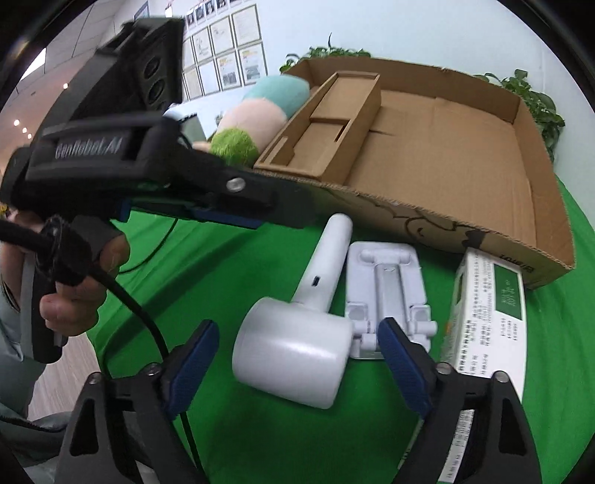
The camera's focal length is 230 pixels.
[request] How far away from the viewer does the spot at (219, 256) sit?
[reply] About 23.5 centimetres
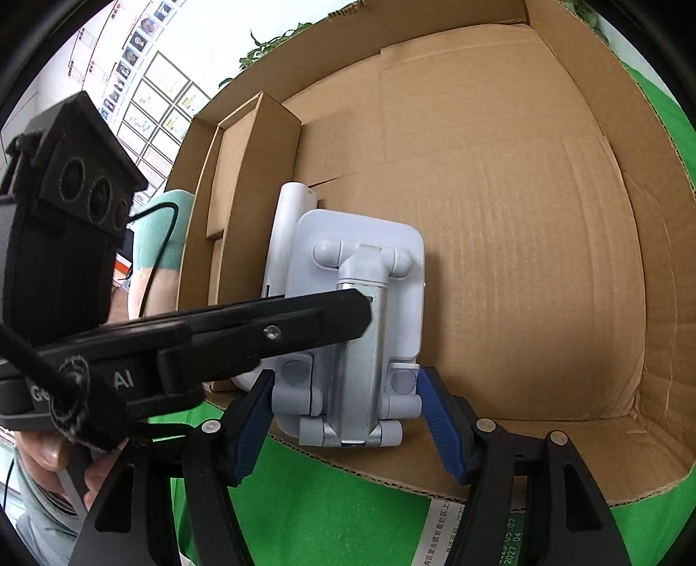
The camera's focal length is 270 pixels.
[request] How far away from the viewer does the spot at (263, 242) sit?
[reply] About 20.3 centimetres
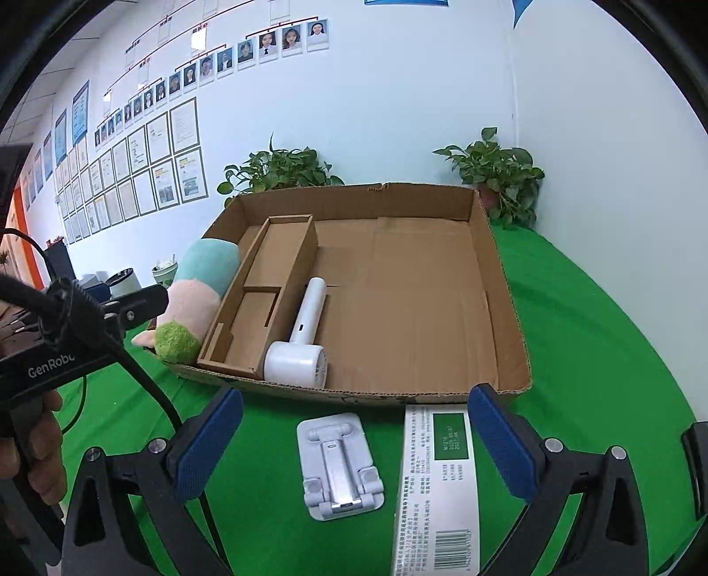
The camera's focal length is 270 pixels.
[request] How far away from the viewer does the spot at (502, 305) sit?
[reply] About 32.9 centimetres
